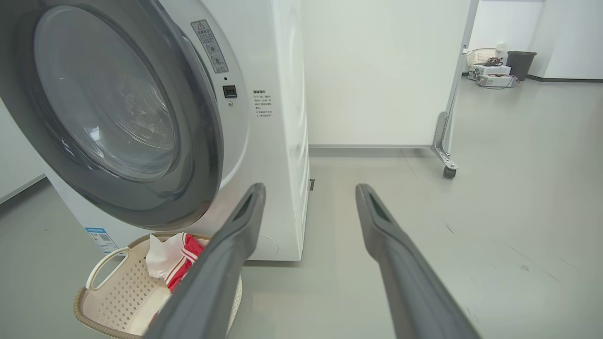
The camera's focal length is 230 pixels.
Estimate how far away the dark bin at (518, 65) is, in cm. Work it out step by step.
Actual size ≈ 26.0 cm
Edges: (506, 63), (530, 67)
Apparent size = sqrt((530 - 506)^2 + (67 - 63)^2) = 24 px
Distance from the camera = focal length * actual size / apparent size = 230 * 26.0 / 24 = 249.2 cm
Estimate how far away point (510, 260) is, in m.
0.58
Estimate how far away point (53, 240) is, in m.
0.74
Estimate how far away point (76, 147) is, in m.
0.45
